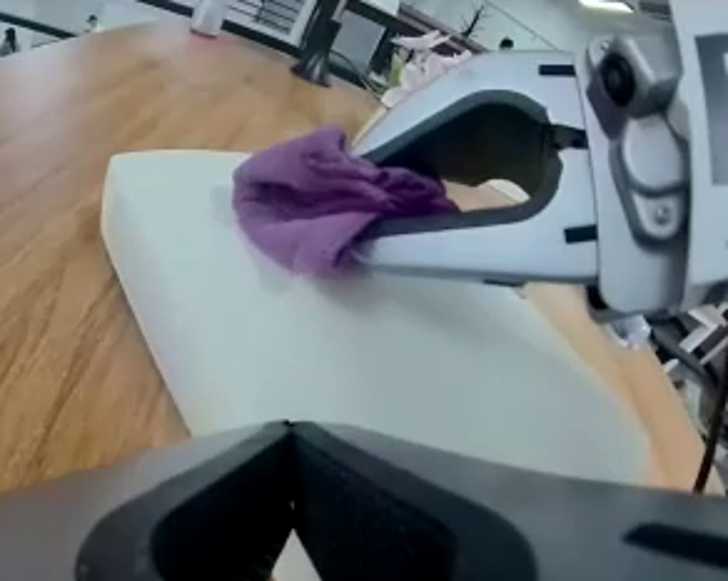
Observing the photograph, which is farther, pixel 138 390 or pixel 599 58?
pixel 138 390

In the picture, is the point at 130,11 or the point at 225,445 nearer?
the point at 225,445

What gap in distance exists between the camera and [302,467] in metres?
0.102

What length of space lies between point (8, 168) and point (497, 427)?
13.69 inches

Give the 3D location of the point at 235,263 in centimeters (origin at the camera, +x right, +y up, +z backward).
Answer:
(-5.7, 1.2, -16.1)

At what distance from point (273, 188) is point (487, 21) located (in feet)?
20.999

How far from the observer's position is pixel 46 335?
0.471 ft

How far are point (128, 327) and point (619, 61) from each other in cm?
23.9

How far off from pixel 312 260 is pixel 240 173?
5.7 cm

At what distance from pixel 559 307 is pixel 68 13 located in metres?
5.473

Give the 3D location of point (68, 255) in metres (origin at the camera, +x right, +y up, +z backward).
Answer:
(-0.170, 0.016, -0.176)

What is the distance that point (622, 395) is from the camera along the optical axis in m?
0.405

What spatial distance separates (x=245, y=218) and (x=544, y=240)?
124 mm

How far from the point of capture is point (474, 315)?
9.23 inches

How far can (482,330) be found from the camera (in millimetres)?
228

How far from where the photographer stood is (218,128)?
0.366 metres

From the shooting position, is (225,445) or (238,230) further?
(238,230)

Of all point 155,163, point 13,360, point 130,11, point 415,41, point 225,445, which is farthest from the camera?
point 130,11

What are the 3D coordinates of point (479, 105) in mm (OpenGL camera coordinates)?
(52, 76, -148)

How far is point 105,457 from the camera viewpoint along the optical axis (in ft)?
0.427

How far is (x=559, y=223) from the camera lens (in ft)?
0.439

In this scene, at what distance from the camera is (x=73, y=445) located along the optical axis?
125mm

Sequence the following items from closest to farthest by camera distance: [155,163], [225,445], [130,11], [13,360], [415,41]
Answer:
[225,445] → [13,360] → [155,163] → [415,41] → [130,11]
